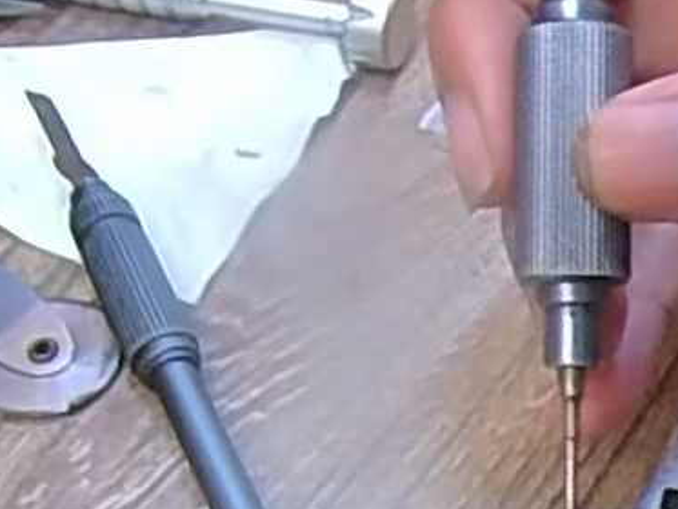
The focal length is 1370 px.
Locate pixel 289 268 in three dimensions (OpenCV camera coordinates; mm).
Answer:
(-10, 3, 269)

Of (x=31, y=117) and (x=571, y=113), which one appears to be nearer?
(x=571, y=113)

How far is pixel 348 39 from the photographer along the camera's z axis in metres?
0.299

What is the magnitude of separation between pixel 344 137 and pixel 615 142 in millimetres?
121

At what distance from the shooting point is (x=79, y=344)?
259 mm

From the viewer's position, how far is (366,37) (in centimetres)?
29.7

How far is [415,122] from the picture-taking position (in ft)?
0.961

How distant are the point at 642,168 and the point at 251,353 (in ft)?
0.341

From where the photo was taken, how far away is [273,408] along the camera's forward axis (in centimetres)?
24.8

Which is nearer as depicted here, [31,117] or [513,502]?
[513,502]

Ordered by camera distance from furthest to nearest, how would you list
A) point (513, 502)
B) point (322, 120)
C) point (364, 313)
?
point (322, 120) → point (364, 313) → point (513, 502)

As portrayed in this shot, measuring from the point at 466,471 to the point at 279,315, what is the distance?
0.050 meters

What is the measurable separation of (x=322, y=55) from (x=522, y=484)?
0.375 feet

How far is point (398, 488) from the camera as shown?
23.4 centimetres

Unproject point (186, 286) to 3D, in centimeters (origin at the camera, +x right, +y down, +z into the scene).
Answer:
(-2.9, 0.6, 26.6)

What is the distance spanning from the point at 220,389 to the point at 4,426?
0.039 m

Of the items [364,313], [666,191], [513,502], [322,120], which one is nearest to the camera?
[666,191]

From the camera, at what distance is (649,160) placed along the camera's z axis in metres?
0.173

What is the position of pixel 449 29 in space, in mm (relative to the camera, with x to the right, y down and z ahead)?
(16, -32, 196)

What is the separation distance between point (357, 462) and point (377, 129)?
0.273 feet

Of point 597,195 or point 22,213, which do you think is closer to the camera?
point 597,195

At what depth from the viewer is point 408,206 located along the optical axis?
277 mm

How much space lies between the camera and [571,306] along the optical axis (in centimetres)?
18.3
